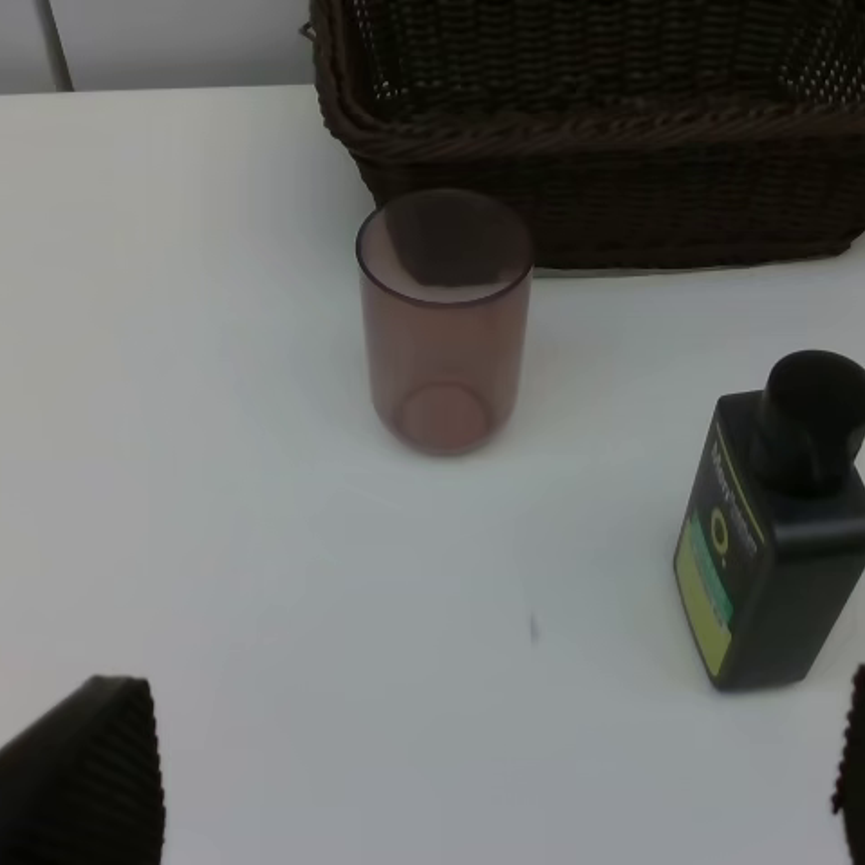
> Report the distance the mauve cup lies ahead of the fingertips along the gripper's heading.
33.0 centimeters
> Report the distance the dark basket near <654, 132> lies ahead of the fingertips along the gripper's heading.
37.4 centimeters
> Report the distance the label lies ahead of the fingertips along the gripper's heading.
22.7 centimeters
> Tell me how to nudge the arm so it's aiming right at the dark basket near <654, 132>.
7.7 centimeters to the right, then 1.3 centimeters up
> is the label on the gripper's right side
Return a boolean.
true
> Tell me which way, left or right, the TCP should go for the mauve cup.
left
